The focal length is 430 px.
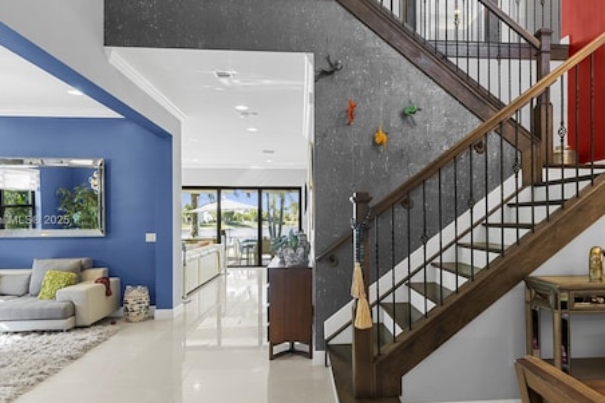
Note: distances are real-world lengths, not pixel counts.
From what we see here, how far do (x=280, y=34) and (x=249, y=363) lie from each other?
308 centimetres

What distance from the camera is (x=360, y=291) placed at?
8.96 ft

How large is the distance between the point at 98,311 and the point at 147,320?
644 mm

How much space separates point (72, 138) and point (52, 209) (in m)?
1.02

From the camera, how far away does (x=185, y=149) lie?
9.75m

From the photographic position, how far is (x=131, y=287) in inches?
238

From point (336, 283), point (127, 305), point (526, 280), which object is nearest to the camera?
point (526, 280)

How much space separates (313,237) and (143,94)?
104 inches

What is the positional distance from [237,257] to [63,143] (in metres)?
6.99

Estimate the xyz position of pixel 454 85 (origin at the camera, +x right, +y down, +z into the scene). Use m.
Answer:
(1.46, -1.11, 4.10)

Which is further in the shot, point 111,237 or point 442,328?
point 111,237

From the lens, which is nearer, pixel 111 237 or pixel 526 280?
pixel 526 280

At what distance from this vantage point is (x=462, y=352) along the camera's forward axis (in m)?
2.73

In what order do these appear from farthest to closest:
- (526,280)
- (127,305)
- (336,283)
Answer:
(127,305)
(336,283)
(526,280)

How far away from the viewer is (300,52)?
404cm

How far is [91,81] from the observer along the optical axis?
3814mm

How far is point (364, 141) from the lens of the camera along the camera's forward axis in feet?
13.2

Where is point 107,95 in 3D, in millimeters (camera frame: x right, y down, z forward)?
(-1819, -988, 4209)

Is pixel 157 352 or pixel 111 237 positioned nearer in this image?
pixel 157 352

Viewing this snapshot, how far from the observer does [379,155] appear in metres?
4.02

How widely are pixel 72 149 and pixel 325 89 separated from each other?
4.07 m

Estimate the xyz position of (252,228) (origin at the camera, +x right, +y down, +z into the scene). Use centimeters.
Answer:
(-144, 79, 1261)

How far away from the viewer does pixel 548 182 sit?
3.21 meters
